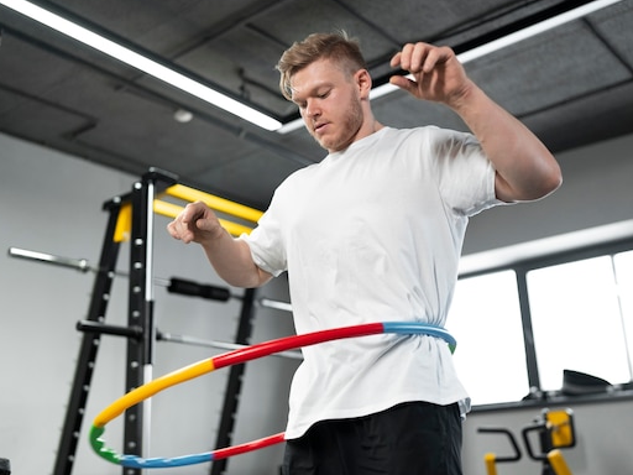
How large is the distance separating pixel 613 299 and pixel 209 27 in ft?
11.2

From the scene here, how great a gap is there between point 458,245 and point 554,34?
292 centimetres

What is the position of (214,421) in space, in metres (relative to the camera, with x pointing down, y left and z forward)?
(1.44, 0.80, 5.58)

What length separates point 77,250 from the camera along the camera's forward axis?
5.06m

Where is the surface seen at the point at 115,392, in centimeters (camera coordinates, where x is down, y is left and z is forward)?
(110, 143, 505)

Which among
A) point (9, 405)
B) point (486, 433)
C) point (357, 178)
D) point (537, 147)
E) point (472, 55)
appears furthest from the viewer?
point (486, 433)

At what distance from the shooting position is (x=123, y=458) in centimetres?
196

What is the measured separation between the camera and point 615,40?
157 inches

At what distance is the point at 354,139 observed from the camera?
1.58 metres

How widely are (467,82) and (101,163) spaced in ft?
15.2

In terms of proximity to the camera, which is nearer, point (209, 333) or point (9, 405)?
point (9, 405)

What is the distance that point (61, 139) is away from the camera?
5.07 metres

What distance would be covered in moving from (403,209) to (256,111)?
296 cm

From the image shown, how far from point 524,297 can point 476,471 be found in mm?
1395

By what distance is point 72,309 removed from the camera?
16.2 feet

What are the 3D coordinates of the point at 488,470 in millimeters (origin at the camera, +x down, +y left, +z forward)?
(1497, -1108, 4518)

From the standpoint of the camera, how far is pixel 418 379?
1248 mm

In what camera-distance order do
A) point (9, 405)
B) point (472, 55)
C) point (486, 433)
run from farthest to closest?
point (486, 433) > point (9, 405) > point (472, 55)

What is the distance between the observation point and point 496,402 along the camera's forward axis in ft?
17.9

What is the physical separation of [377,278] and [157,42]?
3121 millimetres

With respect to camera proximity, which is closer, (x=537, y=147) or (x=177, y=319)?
(x=537, y=147)

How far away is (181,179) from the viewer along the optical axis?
5809 mm

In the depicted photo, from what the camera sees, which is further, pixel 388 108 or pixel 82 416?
pixel 388 108
